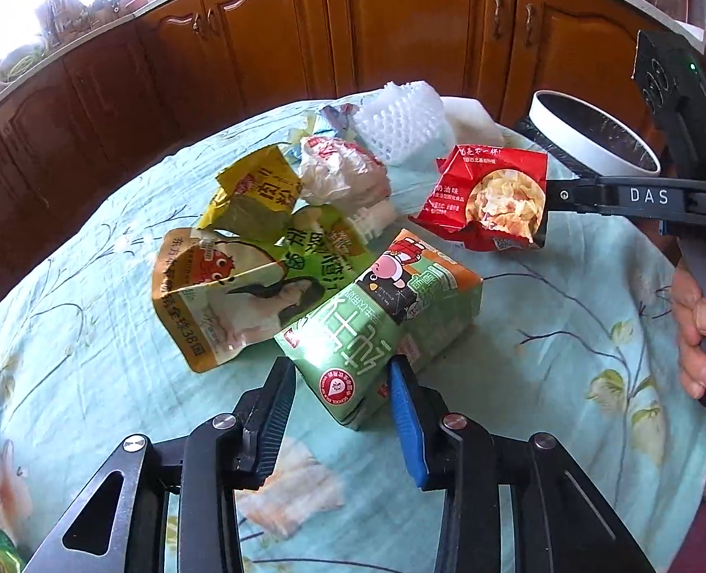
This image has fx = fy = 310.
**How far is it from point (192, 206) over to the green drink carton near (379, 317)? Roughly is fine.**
8 inches.

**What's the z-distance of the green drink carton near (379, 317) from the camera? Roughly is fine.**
4 inches.

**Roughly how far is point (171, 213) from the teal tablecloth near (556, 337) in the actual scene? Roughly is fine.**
12 inches.

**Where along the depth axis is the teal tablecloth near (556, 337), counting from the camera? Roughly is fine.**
6 inches.

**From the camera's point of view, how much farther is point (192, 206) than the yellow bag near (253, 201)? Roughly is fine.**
3 inches.

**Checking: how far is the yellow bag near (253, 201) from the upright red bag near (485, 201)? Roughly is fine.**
5 inches.

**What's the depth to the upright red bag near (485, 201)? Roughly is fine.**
6 inches.

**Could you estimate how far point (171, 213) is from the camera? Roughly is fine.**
9 inches.

